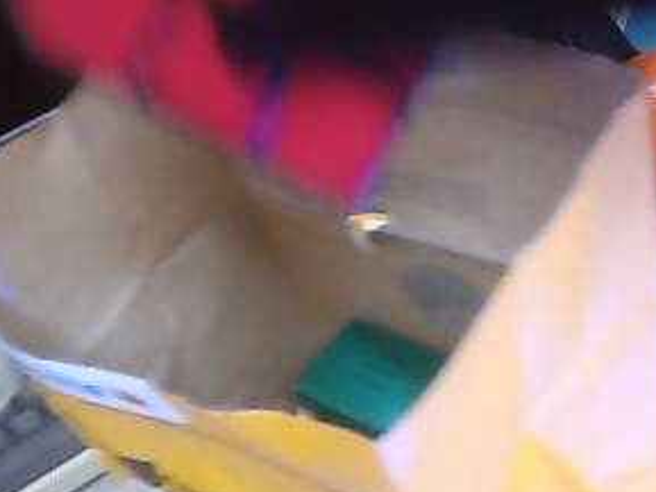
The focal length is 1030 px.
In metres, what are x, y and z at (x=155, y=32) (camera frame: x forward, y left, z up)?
(0.148, 0.024, 0.029)

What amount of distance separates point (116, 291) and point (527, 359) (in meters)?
0.131

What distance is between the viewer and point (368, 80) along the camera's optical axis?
146 mm

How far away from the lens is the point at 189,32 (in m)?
0.147

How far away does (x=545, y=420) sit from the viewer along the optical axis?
21.8cm

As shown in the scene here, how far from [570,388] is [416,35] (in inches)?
4.25

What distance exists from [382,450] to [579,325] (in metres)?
0.066

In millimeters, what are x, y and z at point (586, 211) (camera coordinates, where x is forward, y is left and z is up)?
(203, -51, 7)

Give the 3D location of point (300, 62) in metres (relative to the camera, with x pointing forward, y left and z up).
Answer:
(0.146, 0.004, 0.025)

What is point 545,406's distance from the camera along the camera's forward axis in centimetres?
21.6

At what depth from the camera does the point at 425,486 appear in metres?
0.186

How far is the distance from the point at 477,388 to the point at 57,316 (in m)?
0.132

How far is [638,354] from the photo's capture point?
0.806 ft

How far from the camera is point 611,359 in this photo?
0.235m

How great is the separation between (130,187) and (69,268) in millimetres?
28

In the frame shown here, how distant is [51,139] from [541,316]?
13.9 cm

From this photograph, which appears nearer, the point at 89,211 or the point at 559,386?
the point at 559,386

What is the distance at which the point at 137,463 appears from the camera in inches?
10.25

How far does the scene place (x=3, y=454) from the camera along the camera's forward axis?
518 mm
